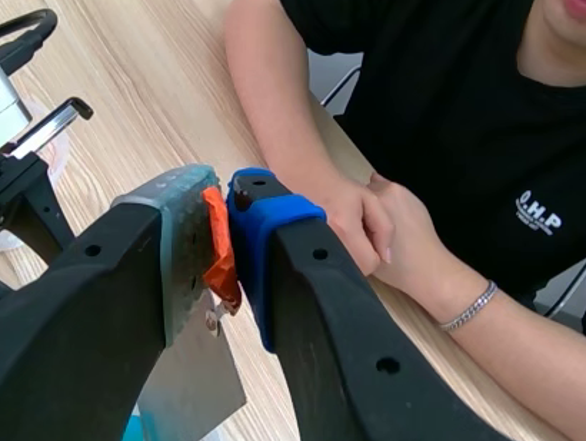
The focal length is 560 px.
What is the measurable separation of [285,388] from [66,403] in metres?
0.390

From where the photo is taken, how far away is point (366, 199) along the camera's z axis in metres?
0.502

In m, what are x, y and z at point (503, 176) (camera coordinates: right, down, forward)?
(0.216, -0.045, 0.576)

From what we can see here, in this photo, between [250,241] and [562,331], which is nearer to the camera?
[250,241]

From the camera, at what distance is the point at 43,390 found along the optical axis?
7.0 cm

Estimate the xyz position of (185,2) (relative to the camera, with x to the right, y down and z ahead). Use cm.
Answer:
(-13.5, -27.2, 67.7)

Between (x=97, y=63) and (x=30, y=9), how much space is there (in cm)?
9.5

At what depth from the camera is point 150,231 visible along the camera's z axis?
0.097 meters

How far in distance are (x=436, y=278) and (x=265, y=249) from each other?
43.8cm

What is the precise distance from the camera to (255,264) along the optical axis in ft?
0.357

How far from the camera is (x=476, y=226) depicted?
62.8cm

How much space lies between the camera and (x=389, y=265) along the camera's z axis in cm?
51.9

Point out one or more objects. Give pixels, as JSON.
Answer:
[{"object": "strip", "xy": [186, 372]}]

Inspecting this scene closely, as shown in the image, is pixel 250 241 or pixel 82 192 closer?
pixel 250 241

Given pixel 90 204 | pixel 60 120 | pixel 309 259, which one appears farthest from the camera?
pixel 90 204

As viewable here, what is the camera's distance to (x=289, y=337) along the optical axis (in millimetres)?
97

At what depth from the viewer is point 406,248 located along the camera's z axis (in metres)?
0.518

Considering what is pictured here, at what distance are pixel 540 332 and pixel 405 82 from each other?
28.4 cm
